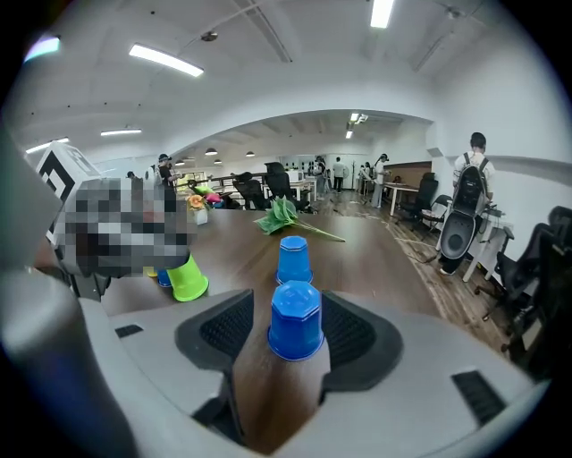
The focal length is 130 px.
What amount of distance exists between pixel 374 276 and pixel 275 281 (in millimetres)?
200

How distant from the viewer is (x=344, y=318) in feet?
0.224

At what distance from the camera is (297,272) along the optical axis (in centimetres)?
22.3

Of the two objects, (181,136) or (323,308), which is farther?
(181,136)

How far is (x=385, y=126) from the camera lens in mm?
3139

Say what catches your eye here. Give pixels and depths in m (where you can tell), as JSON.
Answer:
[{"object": "upturned blue cup", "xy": [295, 321]}, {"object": "upturned lime-green cup", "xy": [189, 280], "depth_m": 0.194}]

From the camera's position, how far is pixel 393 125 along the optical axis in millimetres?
2782

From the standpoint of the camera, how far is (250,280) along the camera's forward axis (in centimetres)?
25.2

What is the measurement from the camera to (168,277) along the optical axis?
21.8 cm

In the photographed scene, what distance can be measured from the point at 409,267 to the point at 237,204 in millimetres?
2625

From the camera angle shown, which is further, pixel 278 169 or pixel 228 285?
pixel 278 169

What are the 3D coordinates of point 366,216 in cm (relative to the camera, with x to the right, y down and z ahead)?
(188.4, -26.2, 290.3)

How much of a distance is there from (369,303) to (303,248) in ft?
0.510

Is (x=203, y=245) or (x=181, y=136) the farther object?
(x=181, y=136)

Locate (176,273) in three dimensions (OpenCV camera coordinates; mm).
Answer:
(-184, 77, 181)

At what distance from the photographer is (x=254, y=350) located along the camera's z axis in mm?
131

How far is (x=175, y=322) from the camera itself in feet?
0.124

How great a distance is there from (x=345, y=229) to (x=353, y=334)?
17.18 inches
